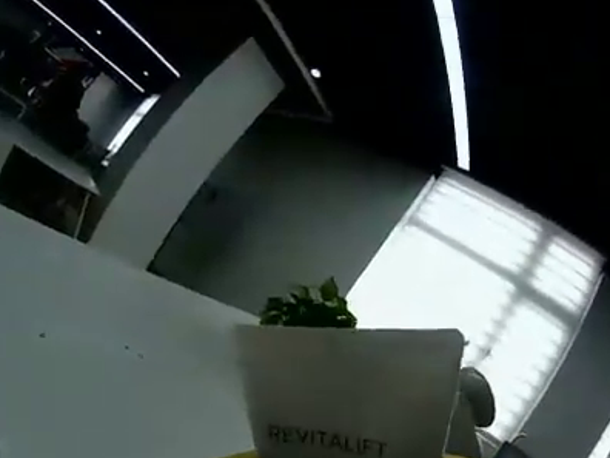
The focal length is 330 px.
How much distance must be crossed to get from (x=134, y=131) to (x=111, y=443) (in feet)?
9.63

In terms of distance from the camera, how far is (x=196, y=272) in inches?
129.24

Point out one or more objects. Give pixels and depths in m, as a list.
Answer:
- green plant (307, 309): 1.115 m

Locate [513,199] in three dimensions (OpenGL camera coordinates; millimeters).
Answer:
(1826, 356, -2481)

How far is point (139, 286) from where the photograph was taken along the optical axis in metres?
0.96

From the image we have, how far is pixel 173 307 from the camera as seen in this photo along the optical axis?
99.6 cm

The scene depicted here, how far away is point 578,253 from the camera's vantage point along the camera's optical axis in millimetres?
2061

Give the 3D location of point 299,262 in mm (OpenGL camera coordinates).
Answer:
(-48, -302, -2903)

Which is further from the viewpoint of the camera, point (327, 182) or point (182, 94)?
point (327, 182)

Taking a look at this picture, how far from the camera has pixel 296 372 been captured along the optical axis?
7.4cm

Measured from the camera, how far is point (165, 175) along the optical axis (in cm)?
259.9

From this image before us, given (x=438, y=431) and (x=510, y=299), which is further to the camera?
(x=510, y=299)

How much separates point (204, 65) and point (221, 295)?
7.172 ft

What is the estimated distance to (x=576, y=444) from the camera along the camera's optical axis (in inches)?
54.61

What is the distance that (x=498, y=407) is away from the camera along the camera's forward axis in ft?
5.91

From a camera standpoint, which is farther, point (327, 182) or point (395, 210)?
point (327, 182)

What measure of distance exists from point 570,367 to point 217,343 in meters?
2.50

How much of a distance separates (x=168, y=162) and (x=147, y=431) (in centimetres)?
253.5
